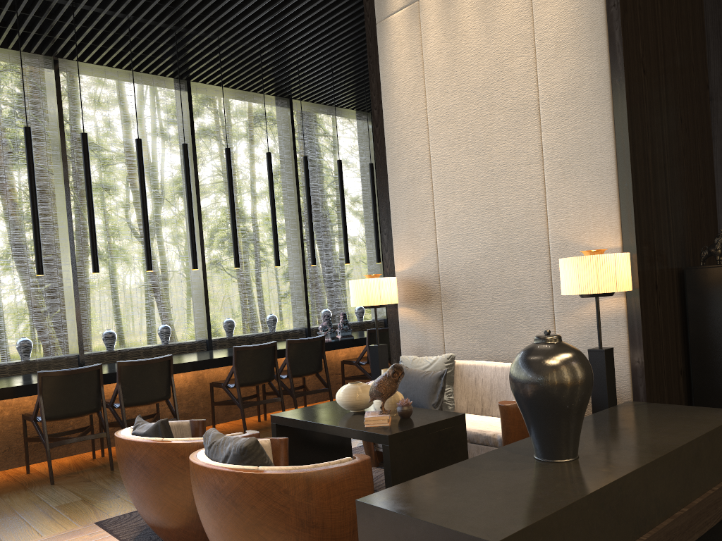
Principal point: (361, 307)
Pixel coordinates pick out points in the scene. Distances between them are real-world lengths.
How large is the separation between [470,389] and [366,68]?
4.89 meters

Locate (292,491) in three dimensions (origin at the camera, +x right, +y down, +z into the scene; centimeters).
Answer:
(-25, 67, 228)

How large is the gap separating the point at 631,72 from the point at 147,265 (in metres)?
4.40

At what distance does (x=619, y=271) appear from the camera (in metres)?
3.34

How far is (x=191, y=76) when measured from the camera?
295 inches

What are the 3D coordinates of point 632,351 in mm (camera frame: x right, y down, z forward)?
(1592, 261, 3665)

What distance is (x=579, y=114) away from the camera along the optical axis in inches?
149

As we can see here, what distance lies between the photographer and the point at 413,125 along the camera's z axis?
15.9 ft

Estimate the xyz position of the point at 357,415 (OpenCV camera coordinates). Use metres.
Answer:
(-0.02, 0.61, 3.55)

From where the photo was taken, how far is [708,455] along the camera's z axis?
8.52 ft

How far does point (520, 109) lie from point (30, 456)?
15.4ft

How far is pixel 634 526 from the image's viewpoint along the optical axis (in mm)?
2158

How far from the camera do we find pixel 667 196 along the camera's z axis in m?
3.87

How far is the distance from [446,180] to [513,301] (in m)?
1.05

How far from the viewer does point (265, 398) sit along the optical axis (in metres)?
6.32

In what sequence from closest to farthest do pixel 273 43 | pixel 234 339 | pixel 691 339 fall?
pixel 691 339, pixel 273 43, pixel 234 339

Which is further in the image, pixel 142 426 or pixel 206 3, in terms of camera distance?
pixel 206 3

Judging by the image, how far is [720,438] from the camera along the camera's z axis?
2.69 m

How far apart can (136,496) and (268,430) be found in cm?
283

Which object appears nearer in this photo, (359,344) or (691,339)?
(691,339)

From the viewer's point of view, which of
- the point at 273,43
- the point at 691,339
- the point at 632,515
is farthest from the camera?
the point at 273,43

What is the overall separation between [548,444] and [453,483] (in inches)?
16.7

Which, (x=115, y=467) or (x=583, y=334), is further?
(x=115, y=467)
